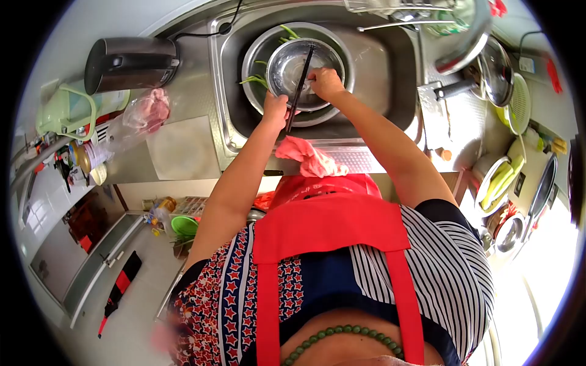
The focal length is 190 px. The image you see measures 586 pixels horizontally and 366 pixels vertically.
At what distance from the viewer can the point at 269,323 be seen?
0.139 metres

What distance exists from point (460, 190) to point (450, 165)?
0.161 meters

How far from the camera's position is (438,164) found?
46.1 cm

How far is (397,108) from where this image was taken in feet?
1.745

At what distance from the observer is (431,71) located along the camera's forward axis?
33.3cm

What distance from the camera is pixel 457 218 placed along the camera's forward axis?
0.574 ft

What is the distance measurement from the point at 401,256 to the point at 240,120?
0.520m

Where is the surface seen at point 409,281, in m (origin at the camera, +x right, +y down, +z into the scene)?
(0.113, 0.101, 0.146)

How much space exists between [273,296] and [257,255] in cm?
6.6

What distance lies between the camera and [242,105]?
1.754 ft

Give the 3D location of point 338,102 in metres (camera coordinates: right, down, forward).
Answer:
(0.088, -0.172, 0.373)

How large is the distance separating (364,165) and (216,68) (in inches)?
18.78

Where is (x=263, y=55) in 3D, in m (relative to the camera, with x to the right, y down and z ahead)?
(-0.102, -0.383, 0.466)

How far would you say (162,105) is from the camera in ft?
1.374

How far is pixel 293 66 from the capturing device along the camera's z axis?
463 millimetres

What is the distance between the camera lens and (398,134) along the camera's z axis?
29.9 centimetres
